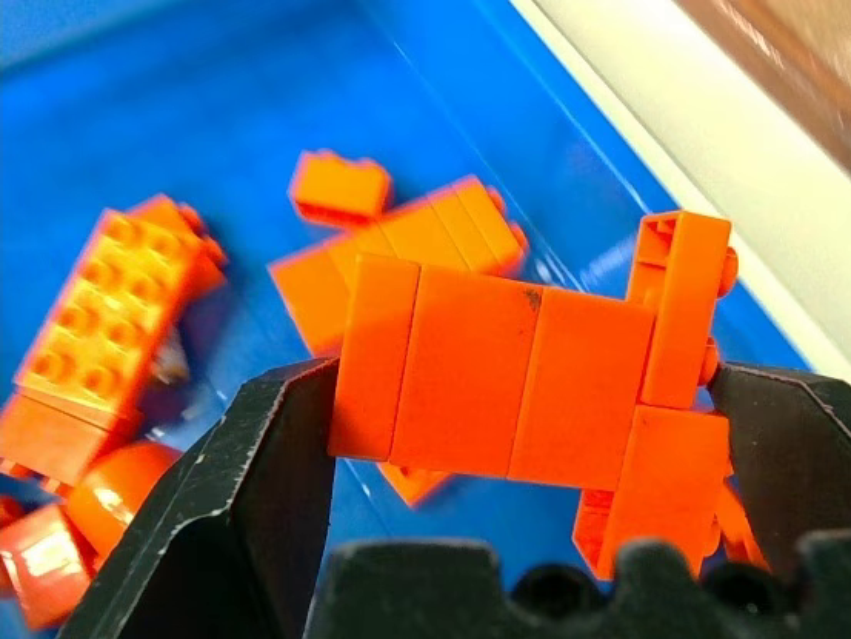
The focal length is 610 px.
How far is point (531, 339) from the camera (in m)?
0.095
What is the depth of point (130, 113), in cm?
21.5
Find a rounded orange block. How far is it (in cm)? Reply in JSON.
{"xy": [114, 488], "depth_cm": 15.2}
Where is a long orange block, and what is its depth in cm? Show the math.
Location: (590, 339)
Opposite edges: (563, 483), (600, 298)
Apparent span = √((600 − 563)² + (483 − 298)²) = 189 px
Physical span ≈ 3.0 cm
Distance from the camera = focal length × physical span / apparent span = 610 × 3.0 / 189 = 9.7 cm
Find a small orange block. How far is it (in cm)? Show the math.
Location: (377, 330)
Opposite edges: (357, 455), (389, 259)
Apparent span = √((389 − 357)² + (455 − 259)²) = 199 px
Physical span ≈ 3.0 cm
Distance from the camera = focal length × physical span / apparent span = 610 × 3.0 / 199 = 9.2 cm
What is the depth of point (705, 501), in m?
0.098
